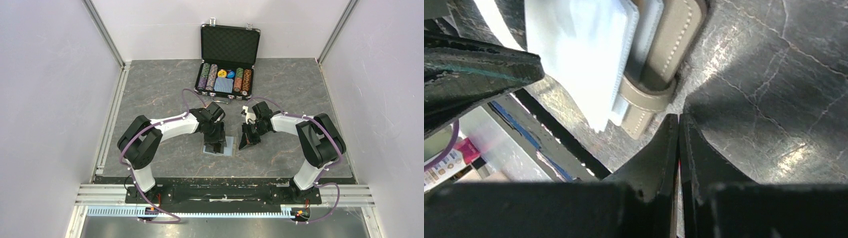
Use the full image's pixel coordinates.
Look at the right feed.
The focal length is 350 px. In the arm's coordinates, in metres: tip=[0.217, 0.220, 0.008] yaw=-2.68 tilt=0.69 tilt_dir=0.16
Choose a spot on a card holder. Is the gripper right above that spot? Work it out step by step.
Card holder: at (669, 7)
Spot straight below the gripper: (684, 116)
Offset right in the image ≈ -0.001 m
Offset up in the image ≈ 0.054 m
Image right, in the arm's axes = (cos(yaw), sin(yaw)) = (cos(-2.68), sin(-2.68)) = (-0.895, -0.445)
Image up, in the arm's axes = (-sin(yaw), cos(yaw)) = (0.445, -0.895)
Move = offset right * image right + offset up * image up = -0.001 * (-0.895, -0.445) + 0.054 * (0.445, -0.895) = (0.025, -0.048) m
Target = tip + move = (0.217, 0.220) + (0.025, -0.048) = (0.242, 0.172) m
Length of the move = sqrt(0.025^2 + (-0.048)^2) = 0.054 m
Lined up (within 0.02 m)? 0.054 >= 0.02, so no
